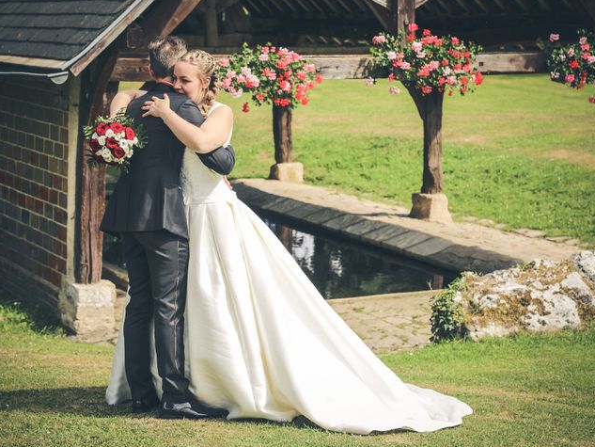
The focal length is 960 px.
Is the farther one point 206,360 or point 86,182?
point 86,182

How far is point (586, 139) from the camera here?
1993 centimetres

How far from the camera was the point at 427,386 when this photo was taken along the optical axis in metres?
6.34

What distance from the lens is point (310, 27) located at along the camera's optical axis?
16.4m

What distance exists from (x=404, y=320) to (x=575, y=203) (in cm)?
675

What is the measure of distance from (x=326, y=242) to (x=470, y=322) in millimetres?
6211

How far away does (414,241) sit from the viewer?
13.1m

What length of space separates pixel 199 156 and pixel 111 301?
14.2 feet

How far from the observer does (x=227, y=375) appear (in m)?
5.02

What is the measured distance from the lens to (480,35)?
14989mm

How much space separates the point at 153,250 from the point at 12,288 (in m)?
5.86

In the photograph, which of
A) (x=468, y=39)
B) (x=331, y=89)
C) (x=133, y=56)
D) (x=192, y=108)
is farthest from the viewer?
(x=331, y=89)

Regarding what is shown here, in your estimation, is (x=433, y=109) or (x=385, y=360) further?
(x=433, y=109)

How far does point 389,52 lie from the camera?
472 inches

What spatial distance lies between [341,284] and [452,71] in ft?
10.3

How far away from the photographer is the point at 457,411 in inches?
211

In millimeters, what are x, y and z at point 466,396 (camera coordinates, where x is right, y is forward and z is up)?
(1051, 5984, -1074)

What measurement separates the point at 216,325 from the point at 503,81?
92.1ft

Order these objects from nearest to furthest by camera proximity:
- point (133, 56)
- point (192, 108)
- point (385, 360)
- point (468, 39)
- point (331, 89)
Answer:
point (192, 108)
point (385, 360)
point (133, 56)
point (468, 39)
point (331, 89)

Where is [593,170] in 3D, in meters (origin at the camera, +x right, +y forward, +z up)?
(5.19, 16.89, 0.92)

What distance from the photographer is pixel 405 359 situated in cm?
765

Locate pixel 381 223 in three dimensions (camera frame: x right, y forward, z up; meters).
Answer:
(1.23, 14.19, 0.00)

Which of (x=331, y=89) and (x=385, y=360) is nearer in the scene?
(x=385, y=360)
